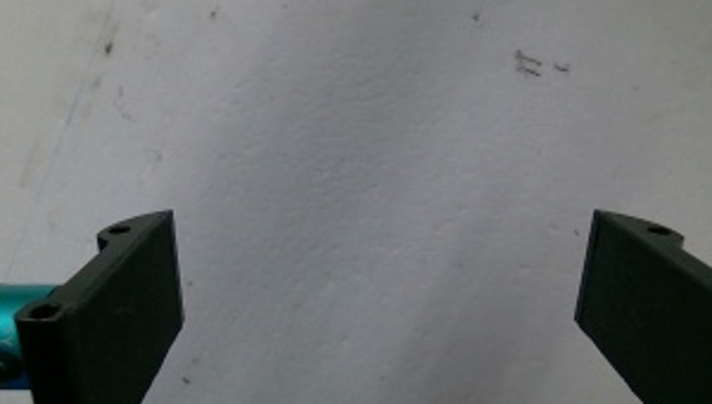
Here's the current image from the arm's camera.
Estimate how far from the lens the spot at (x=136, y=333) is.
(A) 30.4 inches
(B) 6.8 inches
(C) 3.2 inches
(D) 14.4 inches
C
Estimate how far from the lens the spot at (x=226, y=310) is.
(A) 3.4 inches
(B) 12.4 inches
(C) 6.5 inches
C
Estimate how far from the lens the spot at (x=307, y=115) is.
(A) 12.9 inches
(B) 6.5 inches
B
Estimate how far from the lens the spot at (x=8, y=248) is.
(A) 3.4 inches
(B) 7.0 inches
B
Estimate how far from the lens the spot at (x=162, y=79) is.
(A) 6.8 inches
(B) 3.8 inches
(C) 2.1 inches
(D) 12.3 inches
A
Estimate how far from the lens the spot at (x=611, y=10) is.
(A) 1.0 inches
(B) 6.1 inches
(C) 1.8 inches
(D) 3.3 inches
B
